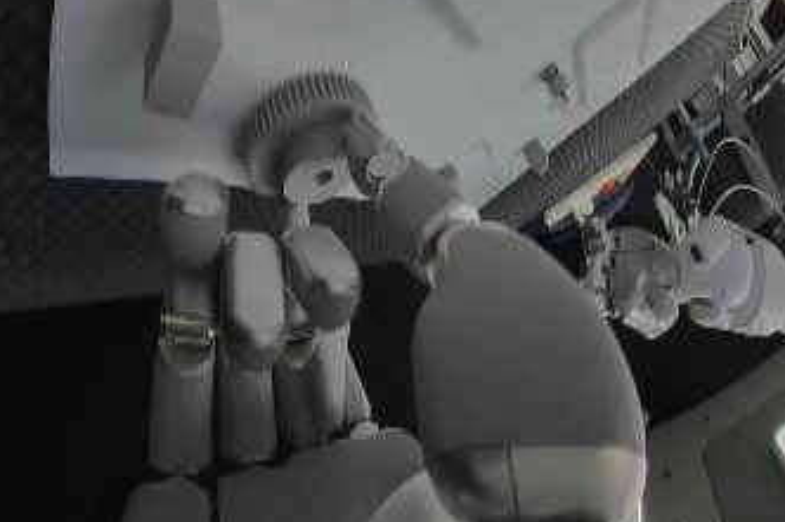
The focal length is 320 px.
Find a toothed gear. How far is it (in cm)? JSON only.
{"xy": [294, 107], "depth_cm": 10.9}
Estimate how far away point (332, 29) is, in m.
0.100
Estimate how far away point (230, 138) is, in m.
0.120
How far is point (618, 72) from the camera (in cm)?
20.9
